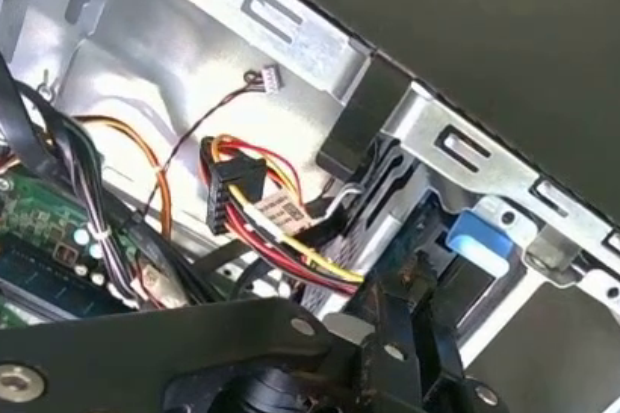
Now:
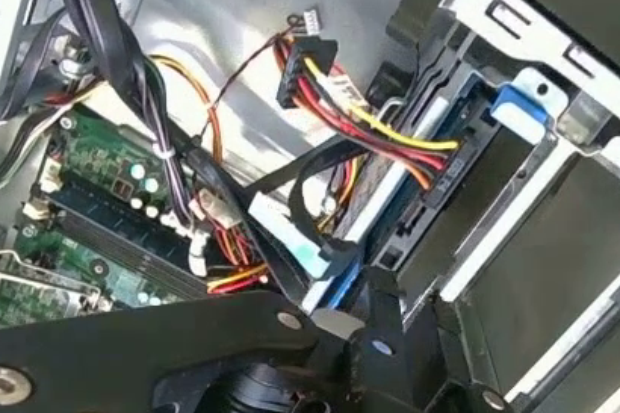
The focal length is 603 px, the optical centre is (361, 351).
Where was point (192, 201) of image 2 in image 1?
[135, 281]
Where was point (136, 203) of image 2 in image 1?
[81, 270]
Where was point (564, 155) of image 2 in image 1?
[534, 285]
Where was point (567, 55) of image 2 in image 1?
[534, 189]
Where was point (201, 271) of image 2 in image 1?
hidden
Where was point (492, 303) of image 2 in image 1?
hidden
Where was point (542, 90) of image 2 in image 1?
[507, 217]
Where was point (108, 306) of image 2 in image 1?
hidden
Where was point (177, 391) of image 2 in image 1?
on the gripper
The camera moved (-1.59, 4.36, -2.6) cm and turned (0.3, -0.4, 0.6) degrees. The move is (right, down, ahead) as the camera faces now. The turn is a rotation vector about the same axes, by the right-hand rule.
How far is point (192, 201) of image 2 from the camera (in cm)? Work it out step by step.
Same point in image 1: (135, 281)
Lens distortion: small
With the camera's turn undone = (135, 281) rotated by (-0.3, 0.4, -0.6) degrees = (139, 287)
Disparity in y = 287 - 201 = 86 px
Pixels from centre = 287 - 351 = -64 px
Depth = (focal length · move down - pixels from centre · move ahead) / disparity = (603 · 4.36 - (-64) · (-2.6)) / 86 = (2629.08 - 166.4) / 86 = 2462.68 / 86 = 28.6 cm
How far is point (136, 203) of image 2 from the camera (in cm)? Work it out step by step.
Same point in image 1: (81, 270)
Lens distortion: small
With the camera's turn undone = (81, 270) rotated by (-0.3, 0.4, -0.6) degrees = (85, 276)
Disparity in y = 276 - 203 = 73 px
Pixels from centre = 276 - 351 = -75 px
Depth = (focal length · move down - pixels from centre · move ahead) / disparity = (603 · 4.36 - (-75) · (-2.6)) / 73 = (2629.08 - 195) / 73 = 2434.08 / 73 = 33.3 cm
